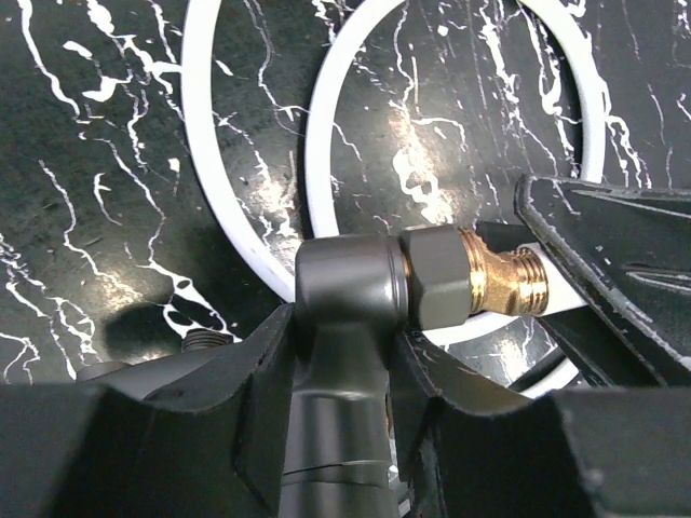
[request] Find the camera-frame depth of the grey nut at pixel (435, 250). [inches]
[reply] 4.2
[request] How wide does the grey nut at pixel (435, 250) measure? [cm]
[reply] 1.5
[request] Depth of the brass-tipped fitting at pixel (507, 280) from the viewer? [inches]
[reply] 4.5
